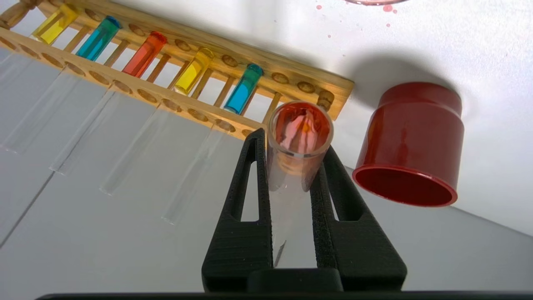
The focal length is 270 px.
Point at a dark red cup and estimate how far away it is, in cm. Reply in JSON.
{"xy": [412, 141], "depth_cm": 20.7}
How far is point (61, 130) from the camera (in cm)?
47.7
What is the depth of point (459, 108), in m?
0.230
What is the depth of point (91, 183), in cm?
44.7
